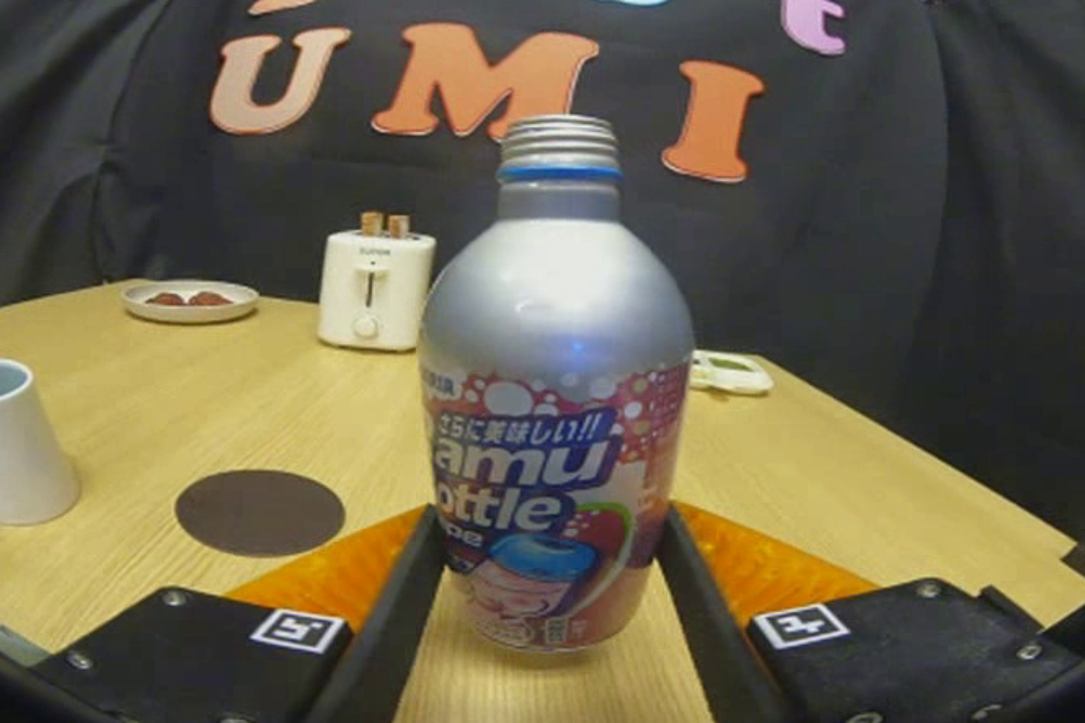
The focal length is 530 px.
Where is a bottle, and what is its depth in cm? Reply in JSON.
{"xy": [553, 328], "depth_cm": 10.2}
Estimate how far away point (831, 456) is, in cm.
44.7
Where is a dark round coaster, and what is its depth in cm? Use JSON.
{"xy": [255, 513], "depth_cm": 25.5}
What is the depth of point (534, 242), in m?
0.108
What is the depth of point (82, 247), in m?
0.691
